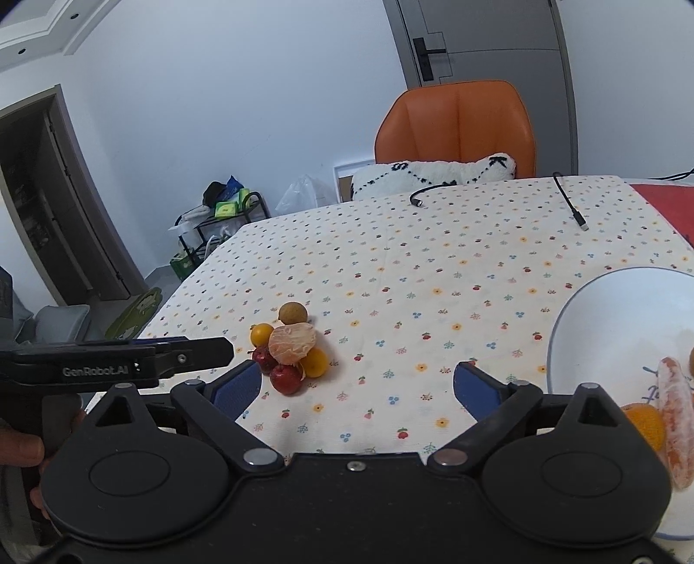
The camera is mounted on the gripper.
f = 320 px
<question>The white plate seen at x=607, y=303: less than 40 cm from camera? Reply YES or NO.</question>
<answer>YES</answer>
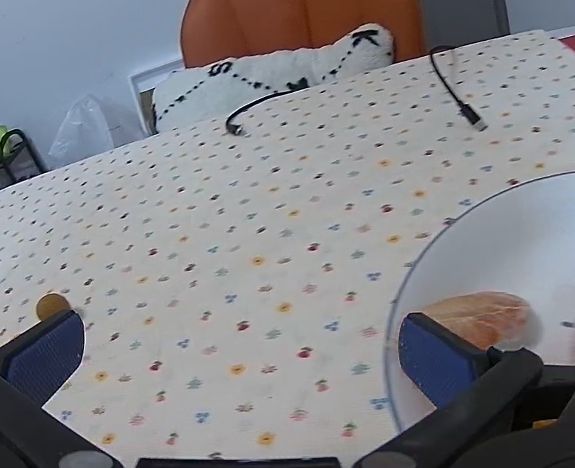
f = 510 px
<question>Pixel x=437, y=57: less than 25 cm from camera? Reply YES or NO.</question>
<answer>NO</answer>
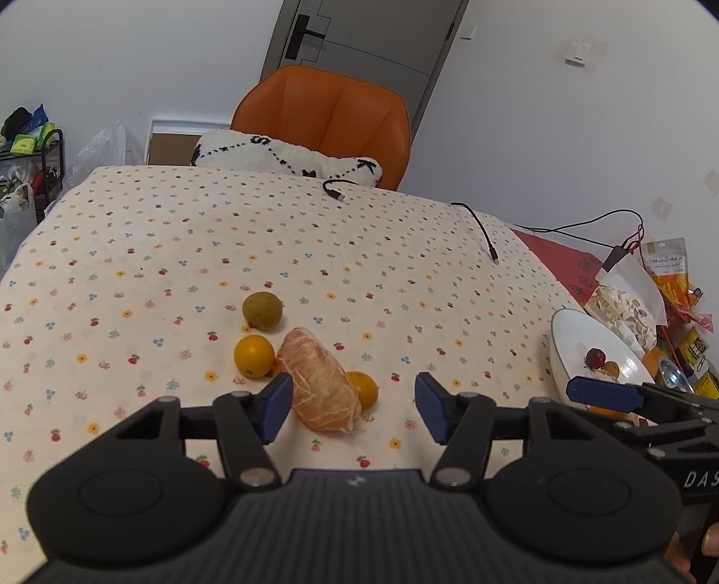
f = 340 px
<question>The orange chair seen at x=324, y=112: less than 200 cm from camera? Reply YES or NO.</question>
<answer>YES</answer>
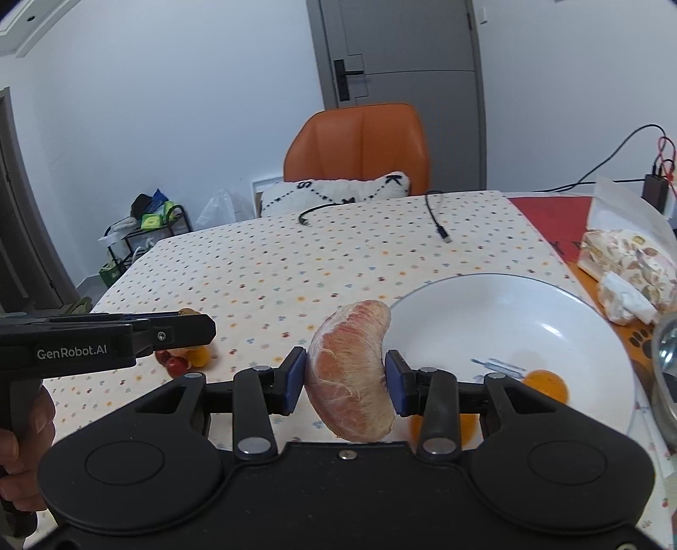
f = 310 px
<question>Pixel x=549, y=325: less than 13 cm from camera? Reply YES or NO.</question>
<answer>NO</answer>
